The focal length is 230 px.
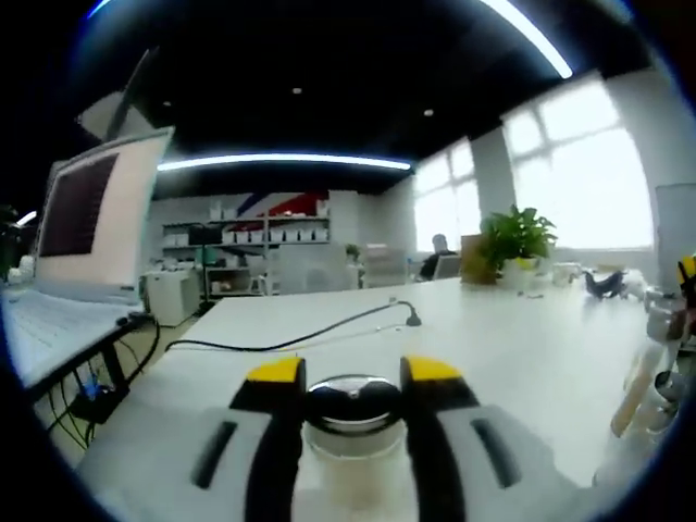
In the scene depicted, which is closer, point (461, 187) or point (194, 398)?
point (194, 398)

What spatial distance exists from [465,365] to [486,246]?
0.815 meters

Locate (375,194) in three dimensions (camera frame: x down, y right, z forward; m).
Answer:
(-1.666, 0.560, 5.773)

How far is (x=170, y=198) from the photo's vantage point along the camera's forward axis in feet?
13.048

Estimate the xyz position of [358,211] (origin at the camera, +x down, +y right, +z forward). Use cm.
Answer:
(-114.8, 9.9, 556.0)

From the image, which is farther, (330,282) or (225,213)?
(225,213)

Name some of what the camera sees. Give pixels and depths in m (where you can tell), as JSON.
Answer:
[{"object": "potted plant", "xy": [517, 243], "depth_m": 0.806}, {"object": "black cable", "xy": [298, 343]}, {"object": "seasoning bottle", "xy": [350, 422]}, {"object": "open laptop", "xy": [76, 234]}, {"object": "white table", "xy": [522, 348], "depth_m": 0.292}]

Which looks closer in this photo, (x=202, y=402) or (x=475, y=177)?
(x=202, y=402)

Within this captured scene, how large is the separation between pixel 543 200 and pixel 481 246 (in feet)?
6.064

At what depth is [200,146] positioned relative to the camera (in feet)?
9.392

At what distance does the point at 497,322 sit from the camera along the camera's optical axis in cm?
45.2

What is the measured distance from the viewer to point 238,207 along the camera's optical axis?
4813mm

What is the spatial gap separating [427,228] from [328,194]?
2.642 meters

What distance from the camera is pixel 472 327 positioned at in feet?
1.454

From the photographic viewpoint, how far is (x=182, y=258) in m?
4.021

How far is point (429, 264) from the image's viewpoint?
102.49 inches

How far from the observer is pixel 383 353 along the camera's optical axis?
1.197 ft

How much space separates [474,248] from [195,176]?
5379 mm
